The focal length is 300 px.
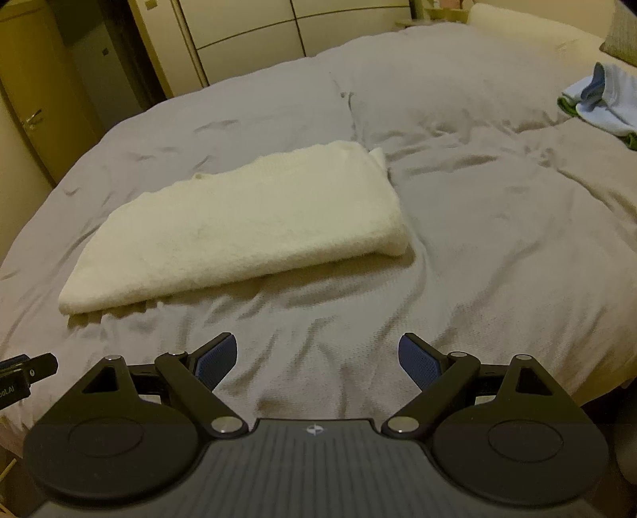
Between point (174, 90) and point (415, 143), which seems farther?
point (174, 90)

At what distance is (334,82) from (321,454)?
0.775 metres

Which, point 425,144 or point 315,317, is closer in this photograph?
point 315,317

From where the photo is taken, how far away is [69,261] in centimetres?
42.7

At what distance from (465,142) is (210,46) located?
6.309 feet

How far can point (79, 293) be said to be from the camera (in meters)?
0.298

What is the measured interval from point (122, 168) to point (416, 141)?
0.695 m

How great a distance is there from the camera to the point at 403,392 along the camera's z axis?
0.193 metres

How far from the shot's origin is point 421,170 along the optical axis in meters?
0.351

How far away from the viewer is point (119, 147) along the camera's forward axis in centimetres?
73.0

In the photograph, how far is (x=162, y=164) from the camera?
558 millimetres

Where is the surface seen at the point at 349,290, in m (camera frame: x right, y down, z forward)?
(0.026, 0.012, 0.257)

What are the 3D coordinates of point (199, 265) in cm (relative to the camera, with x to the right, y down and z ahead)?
(-11.6, -1.1, 27.6)

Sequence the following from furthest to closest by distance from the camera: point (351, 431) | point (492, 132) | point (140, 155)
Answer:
1. point (140, 155)
2. point (492, 132)
3. point (351, 431)

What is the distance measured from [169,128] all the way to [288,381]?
0.805 metres

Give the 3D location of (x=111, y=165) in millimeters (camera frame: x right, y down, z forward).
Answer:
(-580, -310, 649)

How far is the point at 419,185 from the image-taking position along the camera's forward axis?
33.2 centimetres

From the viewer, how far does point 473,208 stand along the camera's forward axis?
0.959 ft

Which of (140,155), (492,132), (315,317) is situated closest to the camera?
(315,317)

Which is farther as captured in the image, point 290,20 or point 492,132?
point 290,20

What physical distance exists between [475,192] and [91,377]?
370 millimetres

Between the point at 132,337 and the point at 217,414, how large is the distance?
0.259 m

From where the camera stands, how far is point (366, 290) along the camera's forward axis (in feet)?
0.833
